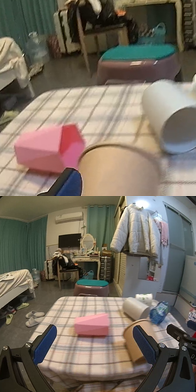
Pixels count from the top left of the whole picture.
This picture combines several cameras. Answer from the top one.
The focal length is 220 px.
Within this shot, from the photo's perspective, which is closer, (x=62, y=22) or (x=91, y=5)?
(x=91, y=5)

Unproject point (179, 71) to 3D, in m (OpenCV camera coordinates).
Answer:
(0.334, -0.114, 0.853)

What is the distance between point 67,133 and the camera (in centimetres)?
28.2

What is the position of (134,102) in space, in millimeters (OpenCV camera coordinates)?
(72, 9, 419)

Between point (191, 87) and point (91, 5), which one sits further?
point (91, 5)

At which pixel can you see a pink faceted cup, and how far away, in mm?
(48,146), 267 mm

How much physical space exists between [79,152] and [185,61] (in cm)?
193.8

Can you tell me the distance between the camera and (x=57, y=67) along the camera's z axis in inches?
105.07

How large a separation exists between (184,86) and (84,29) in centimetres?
167.5

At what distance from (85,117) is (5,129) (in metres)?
0.20

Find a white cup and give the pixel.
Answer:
(174,116)

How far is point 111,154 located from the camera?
18.3cm

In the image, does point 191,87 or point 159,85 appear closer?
point 159,85

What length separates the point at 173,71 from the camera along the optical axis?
80.2cm

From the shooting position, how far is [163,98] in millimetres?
281

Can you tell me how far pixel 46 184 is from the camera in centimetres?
28.3

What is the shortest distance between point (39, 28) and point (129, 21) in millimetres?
2230

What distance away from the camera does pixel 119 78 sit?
2.752 feet

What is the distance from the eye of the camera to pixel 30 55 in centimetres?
291.0
